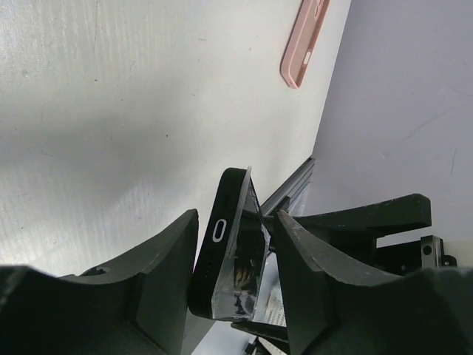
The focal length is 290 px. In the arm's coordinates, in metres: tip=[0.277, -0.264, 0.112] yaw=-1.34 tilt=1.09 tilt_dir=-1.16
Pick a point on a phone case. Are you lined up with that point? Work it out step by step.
Phone case: pixel (312, 11)
Going straight down, the gripper lands at: (235, 215)
Gap right in the image ≈ 0.365 m
Gap up in the image ≈ 0.021 m
Image right, in the arm's axes = (cos(yaw), sin(yaw)) = (cos(-1.34), sin(-1.34)) = (0.229, -0.973)
Image up, in the arm's axes = (-sin(yaw), cos(yaw)) = (0.973, 0.229)
Move = gap right * image right + gap up * image up = 0.365 * (0.229, -0.973) + 0.021 * (0.973, 0.229) = (0.104, -0.350) m
Target = tip + move = (0.277, -0.264) + (0.104, -0.350) = (0.381, -0.614) m
Length of the move = sqrt(0.104^2 + (-0.350)^2) = 0.365 m
Lined up (within 0.02 m)? 0.365 >= 0.02, so no
